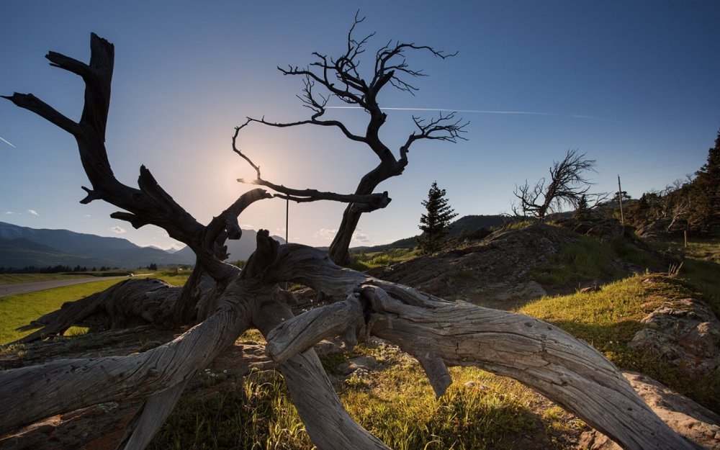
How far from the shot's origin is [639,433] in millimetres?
2074

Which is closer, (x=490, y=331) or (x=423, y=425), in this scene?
(x=490, y=331)

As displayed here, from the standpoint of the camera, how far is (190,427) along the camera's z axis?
3801 millimetres

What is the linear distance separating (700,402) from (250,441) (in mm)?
5822

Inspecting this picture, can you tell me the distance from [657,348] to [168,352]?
683 cm

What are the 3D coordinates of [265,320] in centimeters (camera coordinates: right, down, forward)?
(-152, 153, 483)

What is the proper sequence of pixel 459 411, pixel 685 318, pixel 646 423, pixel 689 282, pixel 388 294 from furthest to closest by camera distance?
pixel 689 282, pixel 685 318, pixel 459 411, pixel 388 294, pixel 646 423

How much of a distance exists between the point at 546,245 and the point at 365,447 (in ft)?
49.6

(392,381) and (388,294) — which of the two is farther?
(392,381)

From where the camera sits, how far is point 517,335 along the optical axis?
2506 millimetres

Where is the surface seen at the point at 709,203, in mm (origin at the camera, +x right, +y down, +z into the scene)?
(40589, -2508, 35062)

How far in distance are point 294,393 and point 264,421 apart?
0.97 m

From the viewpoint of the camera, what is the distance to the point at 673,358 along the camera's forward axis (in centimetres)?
455

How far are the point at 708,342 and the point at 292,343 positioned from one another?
6398 millimetres

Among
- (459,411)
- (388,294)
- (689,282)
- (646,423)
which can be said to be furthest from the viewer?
(689,282)

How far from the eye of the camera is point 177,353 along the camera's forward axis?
322 cm

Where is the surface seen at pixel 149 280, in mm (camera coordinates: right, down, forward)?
(-6669, 1756, 9562)

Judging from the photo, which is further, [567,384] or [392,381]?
[392,381]

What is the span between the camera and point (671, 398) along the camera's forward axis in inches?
143

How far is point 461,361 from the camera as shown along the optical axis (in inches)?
109

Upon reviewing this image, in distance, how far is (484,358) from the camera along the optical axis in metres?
2.66

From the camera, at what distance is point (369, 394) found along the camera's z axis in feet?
15.6

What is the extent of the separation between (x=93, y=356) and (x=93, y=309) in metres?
4.84
